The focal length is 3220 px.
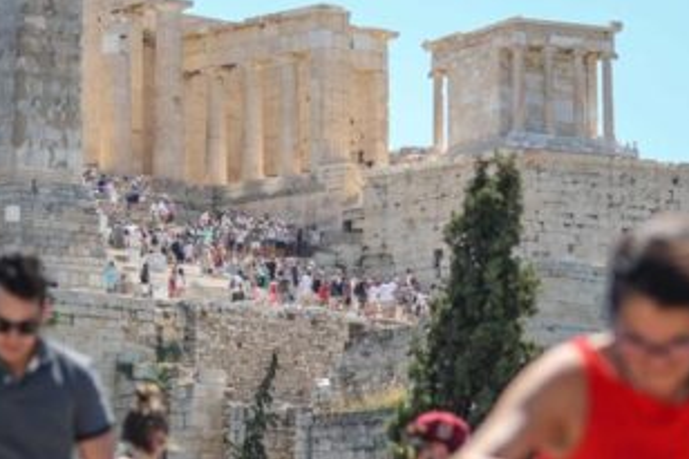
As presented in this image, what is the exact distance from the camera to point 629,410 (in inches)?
252

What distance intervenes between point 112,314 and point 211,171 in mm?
16395

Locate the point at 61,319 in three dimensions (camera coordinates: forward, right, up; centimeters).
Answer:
(3459, -304, -96)

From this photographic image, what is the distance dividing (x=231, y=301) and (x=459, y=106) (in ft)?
44.8

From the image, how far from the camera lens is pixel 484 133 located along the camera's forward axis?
49933 millimetres

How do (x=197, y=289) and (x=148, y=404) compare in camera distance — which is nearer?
(x=148, y=404)

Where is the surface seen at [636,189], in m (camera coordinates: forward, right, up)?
(46.97, 4.24, 0.58)

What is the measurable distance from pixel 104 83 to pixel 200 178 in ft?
7.43

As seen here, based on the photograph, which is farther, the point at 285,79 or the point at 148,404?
the point at 285,79

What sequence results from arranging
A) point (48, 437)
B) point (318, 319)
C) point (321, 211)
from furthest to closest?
point (321, 211)
point (318, 319)
point (48, 437)

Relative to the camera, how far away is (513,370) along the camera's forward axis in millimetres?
27324

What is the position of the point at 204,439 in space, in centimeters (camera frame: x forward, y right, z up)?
(3494, -152, -228)

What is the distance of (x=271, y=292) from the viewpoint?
132 feet

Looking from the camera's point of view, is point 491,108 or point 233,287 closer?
point 233,287

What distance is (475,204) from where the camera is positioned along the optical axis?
28.4 m

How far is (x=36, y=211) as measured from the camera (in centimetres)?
3584

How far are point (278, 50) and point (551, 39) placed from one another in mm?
4351

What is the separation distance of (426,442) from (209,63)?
137ft

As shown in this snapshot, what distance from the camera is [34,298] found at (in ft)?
29.3

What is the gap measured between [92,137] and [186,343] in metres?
15.2

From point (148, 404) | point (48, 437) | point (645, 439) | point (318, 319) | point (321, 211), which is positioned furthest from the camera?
point (321, 211)

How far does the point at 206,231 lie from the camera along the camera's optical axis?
44.6 meters

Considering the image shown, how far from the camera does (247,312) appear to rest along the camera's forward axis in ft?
122
